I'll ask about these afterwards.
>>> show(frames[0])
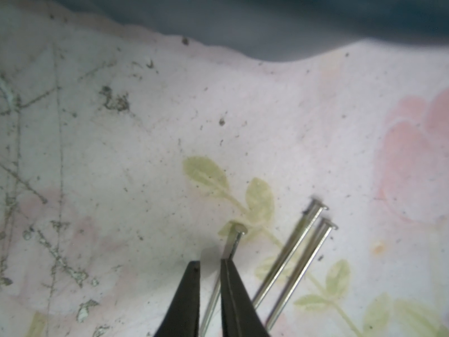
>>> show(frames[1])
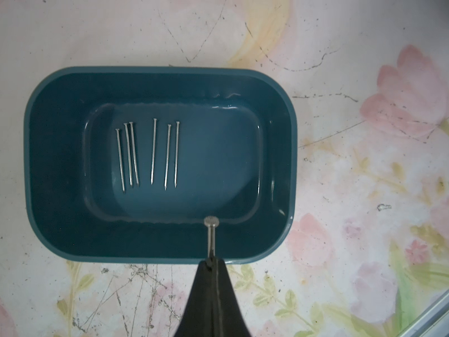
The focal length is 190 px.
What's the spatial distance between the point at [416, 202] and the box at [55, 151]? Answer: 0.425 metres
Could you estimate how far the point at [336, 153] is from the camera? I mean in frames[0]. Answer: 0.095 metres
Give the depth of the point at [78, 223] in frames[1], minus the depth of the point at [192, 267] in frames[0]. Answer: 0.108 metres
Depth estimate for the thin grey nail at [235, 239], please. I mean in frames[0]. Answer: 0.102 metres
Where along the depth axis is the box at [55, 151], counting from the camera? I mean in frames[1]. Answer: 0.181 metres
